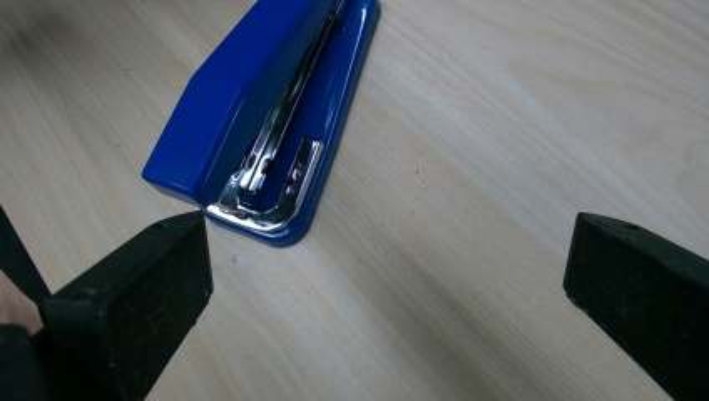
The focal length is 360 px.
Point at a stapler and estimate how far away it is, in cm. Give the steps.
Position in the image: (246, 186)
Opposite edges: (194, 74), (341, 129)
Apparent span = sqrt((341 - 194)^2 + (129 - 74)^2) = 157 px
Actual span ≈ 6.7 cm
Depth = focal length * actual span / apparent span = 360 * 6.7 / 157 = 15.4 cm
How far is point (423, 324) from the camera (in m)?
0.15
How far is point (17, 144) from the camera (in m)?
0.21
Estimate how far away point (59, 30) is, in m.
0.23
